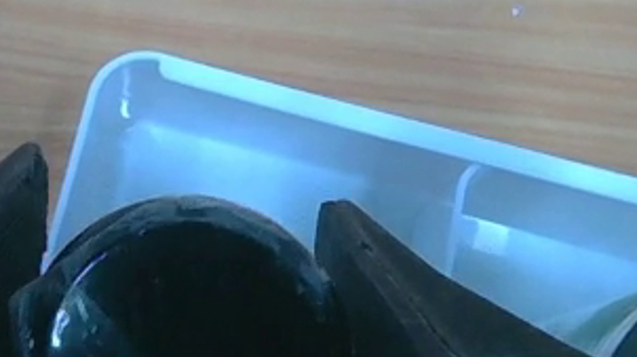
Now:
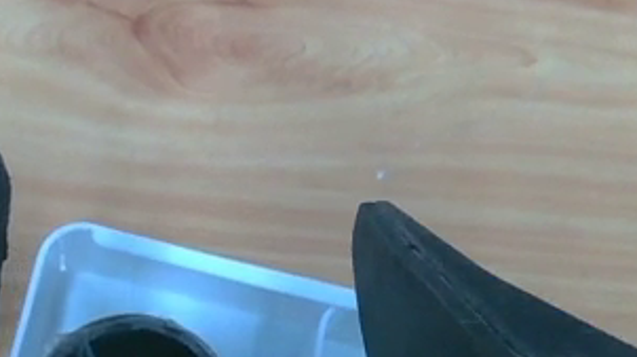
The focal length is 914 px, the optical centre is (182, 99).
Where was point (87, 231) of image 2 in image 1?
[153, 61]
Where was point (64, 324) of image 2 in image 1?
[120, 185]
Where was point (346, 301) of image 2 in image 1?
[493, 157]
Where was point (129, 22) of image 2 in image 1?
out of view
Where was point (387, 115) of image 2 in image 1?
out of view
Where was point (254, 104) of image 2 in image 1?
out of view
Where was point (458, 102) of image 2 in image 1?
out of view
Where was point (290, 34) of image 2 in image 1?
out of view
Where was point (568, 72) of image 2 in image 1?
out of view
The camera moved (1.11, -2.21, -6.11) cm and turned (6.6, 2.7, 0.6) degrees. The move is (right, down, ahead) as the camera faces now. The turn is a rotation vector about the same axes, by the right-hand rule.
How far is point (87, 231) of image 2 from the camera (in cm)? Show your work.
Same point in image 1: (153, 61)
Lens distortion: small
Without the rotation = (153, 61) rotated by (-6.6, -2.7, -0.6) degrees = (110, 167)
Disparity in y = 167 - 231 = -64 px
Pixels from centre = 167 - 99 = 68 px
Depth = (focal length * move down - pixels from centre * move ahead) / disparity = (914 * (-2.21) - 68 * (-6.11)) / (-64) = (-2019.94 - (-415.48)) / (-64) = -1604.46 / (-64) = 25.1 cm
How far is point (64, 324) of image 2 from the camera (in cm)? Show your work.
Same point in image 1: (120, 185)
Lens distortion: small
Without the rotation = (120, 185) rotated by (-6.6, -2.7, -0.6) degrees = (76, 294)
Disparity in y = 294 - 324 = -30 px
Pixels from centre = 294 - 99 = 195 px
Depth = (focal length * move down - pixels from centre * move ahead) / disparity = (914 * (-2.21) - 195 * (-6.11)) / (-30) = (-2019.94 - (-1191.45)) / (-30) = -828.49 / (-30) = 27.6 cm
